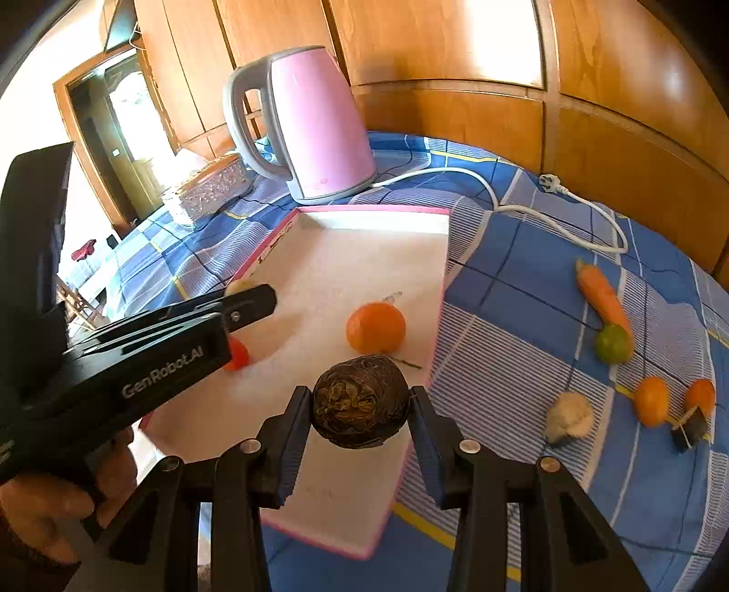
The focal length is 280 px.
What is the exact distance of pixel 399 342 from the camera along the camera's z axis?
0.18 m

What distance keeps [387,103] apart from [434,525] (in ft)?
1.96

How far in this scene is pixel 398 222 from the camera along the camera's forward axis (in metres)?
0.29

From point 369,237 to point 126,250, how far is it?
2.349 ft

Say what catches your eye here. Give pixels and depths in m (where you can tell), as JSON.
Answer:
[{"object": "dark block", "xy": [690, 428]}, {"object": "carrot", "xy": [602, 296]}, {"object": "green fruit", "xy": [613, 344]}, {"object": "orange", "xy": [376, 327], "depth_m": 0.179}, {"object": "dark brown round fruit", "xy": [360, 401], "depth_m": 0.104}, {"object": "small red fruit", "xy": [238, 355], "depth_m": 0.207}]

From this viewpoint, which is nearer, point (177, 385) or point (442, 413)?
point (177, 385)

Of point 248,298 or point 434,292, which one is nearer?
point 248,298

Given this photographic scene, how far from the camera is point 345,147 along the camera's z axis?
1.103 feet

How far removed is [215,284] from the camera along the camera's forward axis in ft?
0.97

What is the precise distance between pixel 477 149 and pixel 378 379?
0.45 metres

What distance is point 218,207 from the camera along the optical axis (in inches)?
19.16

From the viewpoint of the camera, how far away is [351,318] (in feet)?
0.62

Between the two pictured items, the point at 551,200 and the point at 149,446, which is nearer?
the point at 149,446

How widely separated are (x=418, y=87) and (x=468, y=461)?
53.1cm

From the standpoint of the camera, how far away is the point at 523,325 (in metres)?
0.20

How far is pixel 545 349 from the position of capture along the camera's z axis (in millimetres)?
183

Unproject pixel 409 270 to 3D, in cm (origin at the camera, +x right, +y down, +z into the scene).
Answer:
(4.7, -4.4, 25.3)

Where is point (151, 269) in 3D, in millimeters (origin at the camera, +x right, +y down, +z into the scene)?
(-383, -89, 409)
